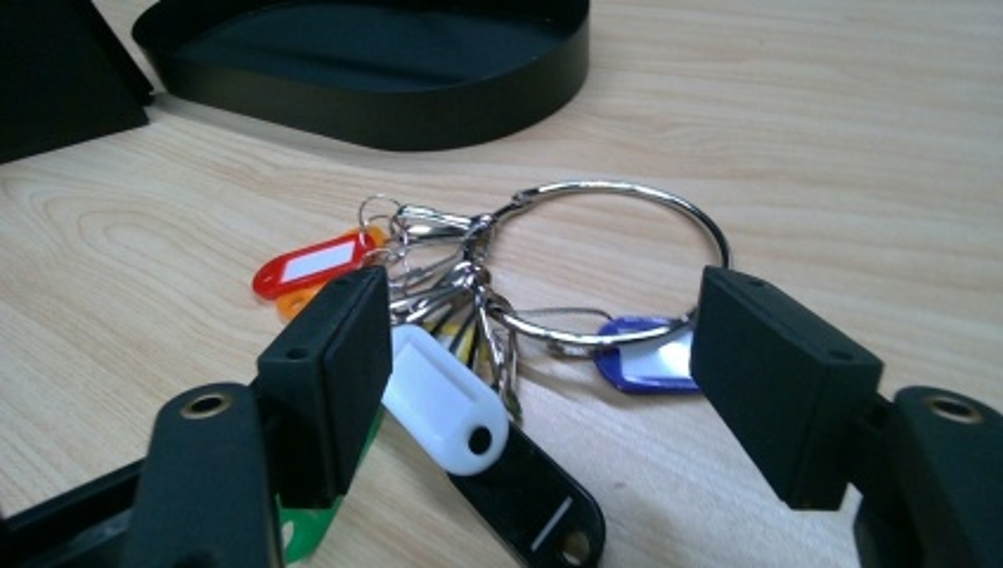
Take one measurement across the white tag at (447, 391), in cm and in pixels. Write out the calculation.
True size: about 2.1 cm
Edge pixels: (409, 430), (469, 369)
Apparent size = sqrt((469 - 409)^2 + (430 - 369)^2) = 86 px
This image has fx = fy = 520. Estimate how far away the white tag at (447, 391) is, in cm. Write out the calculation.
Distance from the camera = focal length * true size / apparent size = 520 * 2.1 / 86 = 12.7 cm
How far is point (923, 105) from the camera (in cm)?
21.9
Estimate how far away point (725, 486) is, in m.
0.124
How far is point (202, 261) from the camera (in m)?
0.203
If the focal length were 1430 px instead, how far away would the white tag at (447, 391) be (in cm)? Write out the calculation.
Distance from the camera = focal length * true size / apparent size = 1430 * 2.1 / 86 = 34.9 cm
